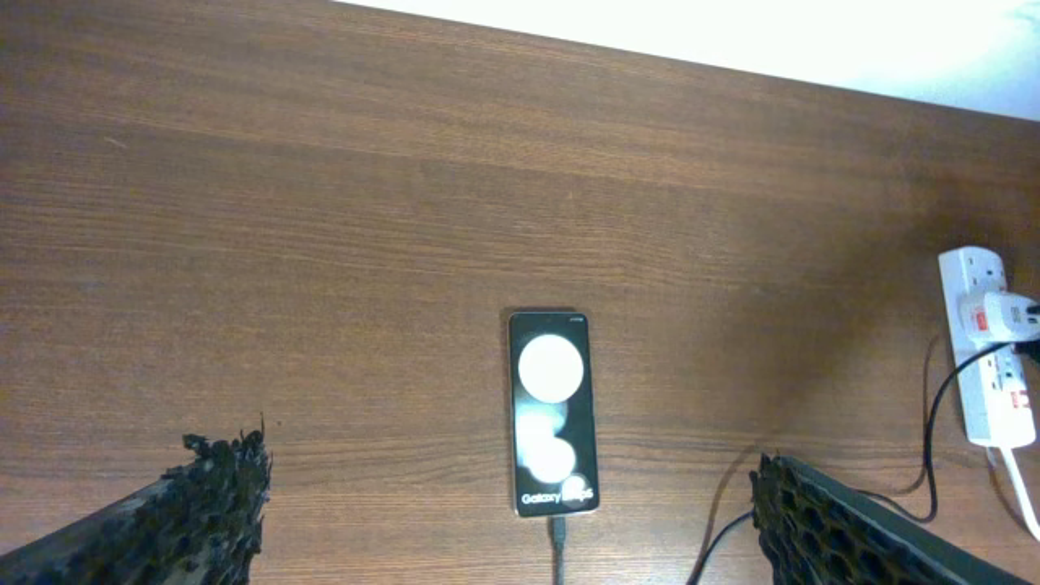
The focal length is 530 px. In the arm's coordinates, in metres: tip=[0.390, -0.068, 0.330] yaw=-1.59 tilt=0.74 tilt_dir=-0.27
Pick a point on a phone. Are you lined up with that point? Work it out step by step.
Phone: pixel (550, 364)
Where the gripper would land if lowered straight down: (422, 442)
Offset right in the image ≈ 0.103 m
Offset up in the image ≈ 0.064 m
Image right, in the arm's axes = (cos(yaw), sin(yaw)) = (cos(-1.59), sin(-1.59)) = (-0.019, -1.000)
Image up, in the arm's axes = (-sin(yaw), cos(yaw)) = (1.000, -0.019)
Move = offset right * image right + offset up * image up = 0.103 * (-0.019, -1.000) + 0.064 * (1.000, -0.019) = (0.062, -0.104) m
Target = tip + move = (0.390, -0.068) + (0.062, -0.104) = (0.452, -0.172) m
Length of the move = sqrt(0.062^2 + (-0.104)^2) = 0.121 m
Lined up (within 0.02 m)? 0.121 >= 0.02, so no
